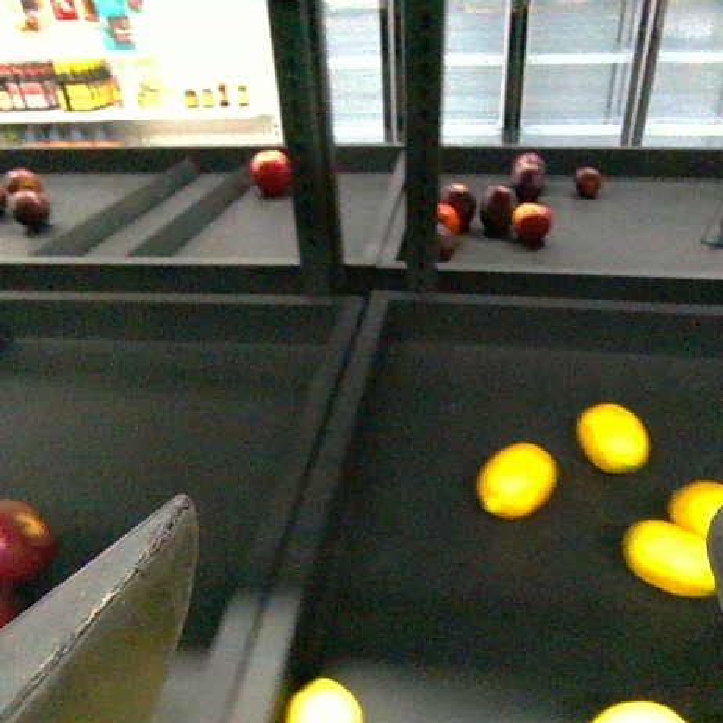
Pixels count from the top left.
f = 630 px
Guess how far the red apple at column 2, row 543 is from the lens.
It's about 0.539 m away.
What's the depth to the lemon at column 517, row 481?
About 0.618 m.
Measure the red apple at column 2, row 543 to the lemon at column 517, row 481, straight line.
Straight line: 0.472 m.
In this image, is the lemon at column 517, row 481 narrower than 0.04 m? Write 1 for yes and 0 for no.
0
